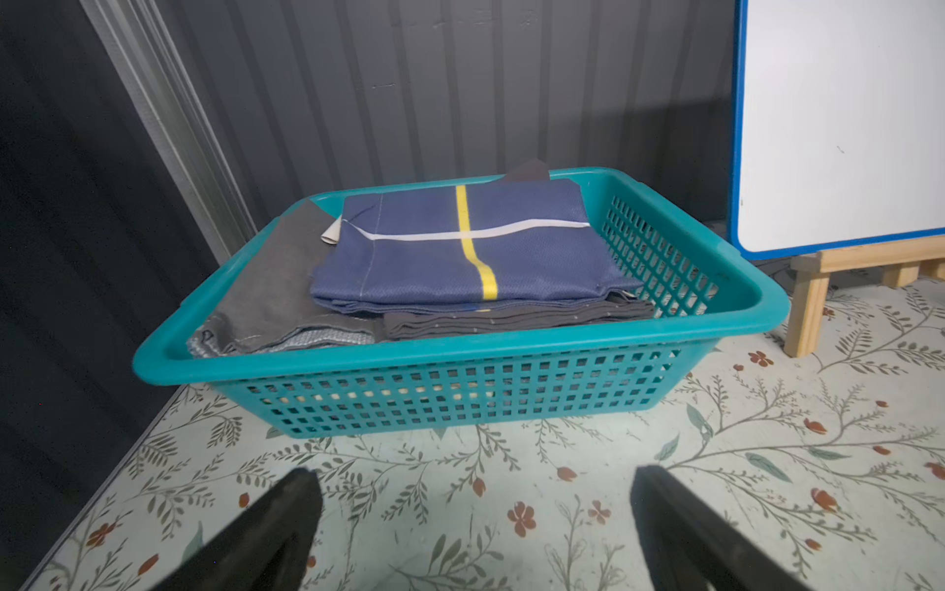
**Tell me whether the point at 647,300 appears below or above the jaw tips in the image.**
Above.

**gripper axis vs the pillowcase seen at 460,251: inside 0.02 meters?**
Yes.

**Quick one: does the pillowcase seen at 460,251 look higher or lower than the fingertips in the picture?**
Higher.

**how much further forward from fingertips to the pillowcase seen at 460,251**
~0.171 meters.

